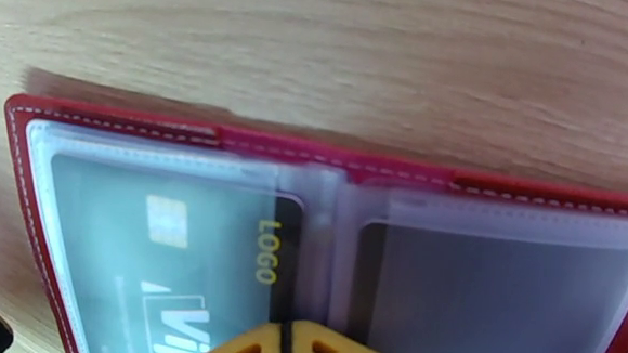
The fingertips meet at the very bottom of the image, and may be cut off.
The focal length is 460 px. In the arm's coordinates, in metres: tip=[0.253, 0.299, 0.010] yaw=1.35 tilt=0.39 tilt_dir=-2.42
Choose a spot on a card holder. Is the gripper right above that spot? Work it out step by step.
Card holder: pixel (523, 292)
Going straight down, the gripper lands at: (299, 326)
Offset right in the picture ≈ 0.045 m
Offset up in the picture ≈ 0.021 m
Picture right, in the arm's axes = (cos(yaw), sin(yaw)) = (cos(1.35), sin(1.35)) = (0.219, 0.976)
Picture up, in the arm's axes = (-sin(yaw), cos(yaw)) = (-0.976, 0.219)
Move = offset right · picture right + offset up · picture up = 0.045 · (0.219, 0.976) + 0.021 · (-0.976, 0.219) = (-0.011, 0.049) m
Goal = tip + move = (0.253, 0.299) + (-0.011, 0.049) = (0.242, 0.348) m
Length of the move = √((-0.011)² + 0.049²) = 0.050 m
Lined up (within 0.02 m)? 0.050 ≥ 0.02, so no
